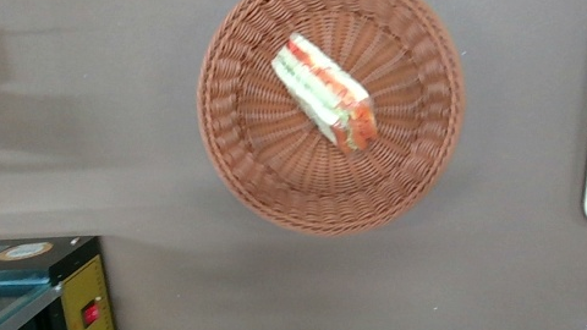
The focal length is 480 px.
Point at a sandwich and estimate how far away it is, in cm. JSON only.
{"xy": [323, 92], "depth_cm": 46.3}
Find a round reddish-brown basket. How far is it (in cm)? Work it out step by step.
Location: (239, 160)
Endpoints: (235, 194), (426, 3)
Apparent size = sqrt((426 - 235)**2 + (194 - 3)**2) = 270 px
Real size ~ 29.4 cm
Distance = focal length * real size / apparent size = 480 * 29.4 / 270 = 52.3 cm
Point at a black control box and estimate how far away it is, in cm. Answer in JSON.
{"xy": [80, 314], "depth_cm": 56.6}
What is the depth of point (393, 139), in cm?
57.1
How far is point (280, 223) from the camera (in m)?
0.56
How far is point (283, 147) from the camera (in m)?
0.58
